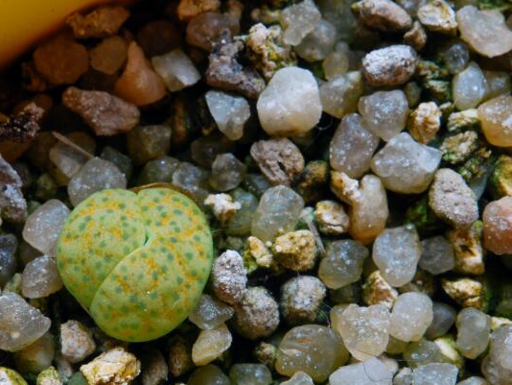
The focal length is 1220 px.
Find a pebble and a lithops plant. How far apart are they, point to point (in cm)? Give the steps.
Pebble: pixel (102, 110), depth ≈ 12.8 cm
Lithops plant: pixel (135, 260), depth ≈ 11.8 cm
Difference across the image ≈ 1.6 cm
Depth difference = 12.8 − 11.8 = 1.0 cm
Total distance = √(difference across the image² + depth difference²) = √(1.6² + 1.0²) = 1.9 cm
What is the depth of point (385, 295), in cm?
12.3
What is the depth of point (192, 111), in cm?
13.1
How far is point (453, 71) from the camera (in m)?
0.13
